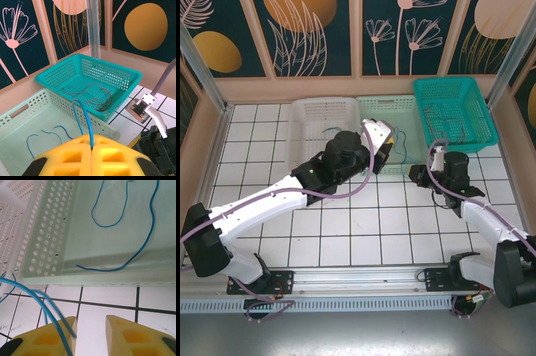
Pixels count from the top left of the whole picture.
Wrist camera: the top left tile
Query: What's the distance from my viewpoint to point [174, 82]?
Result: Looks like 588 millimeters.
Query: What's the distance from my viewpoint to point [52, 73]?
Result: Looks like 626 millimeters.
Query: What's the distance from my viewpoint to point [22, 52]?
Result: Looks like 529 millimeters.
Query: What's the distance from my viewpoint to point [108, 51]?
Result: Looks like 754 millimeters.
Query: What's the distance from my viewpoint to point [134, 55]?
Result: Looks like 659 millimeters.
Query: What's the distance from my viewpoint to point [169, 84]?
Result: Looks like 605 millimeters.
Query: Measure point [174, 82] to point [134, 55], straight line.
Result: Roughly 203 millimeters in a straight line.
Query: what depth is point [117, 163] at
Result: It's 60 millimeters away.
